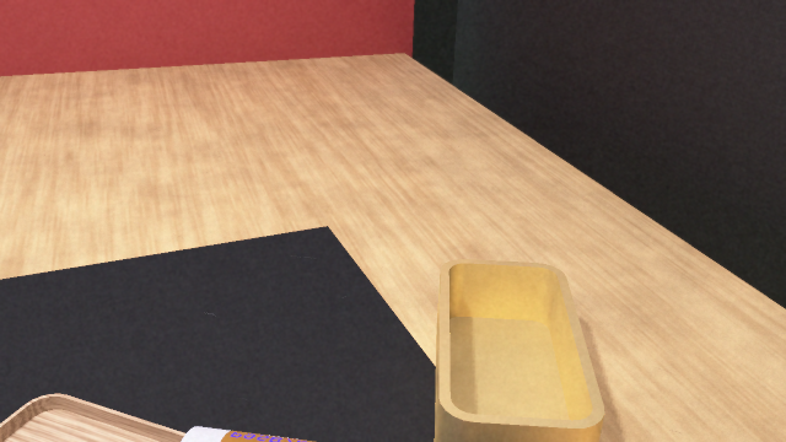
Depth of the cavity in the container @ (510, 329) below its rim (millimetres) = 37
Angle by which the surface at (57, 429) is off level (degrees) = 0
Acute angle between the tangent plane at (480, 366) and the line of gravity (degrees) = 90
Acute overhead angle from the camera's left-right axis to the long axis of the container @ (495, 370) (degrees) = 86
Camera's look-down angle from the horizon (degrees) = 26
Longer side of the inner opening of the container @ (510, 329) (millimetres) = 130
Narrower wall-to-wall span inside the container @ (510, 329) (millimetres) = 61
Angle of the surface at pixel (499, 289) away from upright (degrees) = 0
